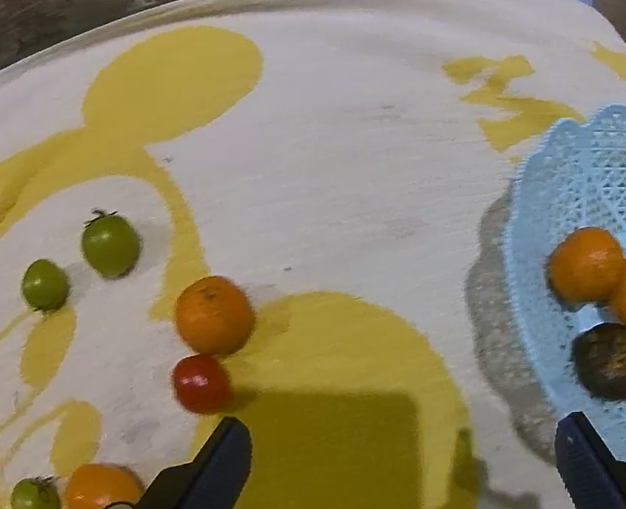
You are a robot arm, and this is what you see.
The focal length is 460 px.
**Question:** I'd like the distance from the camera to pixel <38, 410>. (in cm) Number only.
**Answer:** 22.6

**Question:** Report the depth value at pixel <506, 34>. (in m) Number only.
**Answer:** 0.296

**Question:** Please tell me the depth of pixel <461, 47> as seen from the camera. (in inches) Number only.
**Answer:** 11.5

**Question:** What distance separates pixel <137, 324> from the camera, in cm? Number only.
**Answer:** 24.2

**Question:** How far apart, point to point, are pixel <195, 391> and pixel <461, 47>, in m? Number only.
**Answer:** 0.281

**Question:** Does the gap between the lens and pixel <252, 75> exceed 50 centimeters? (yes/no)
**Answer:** No.

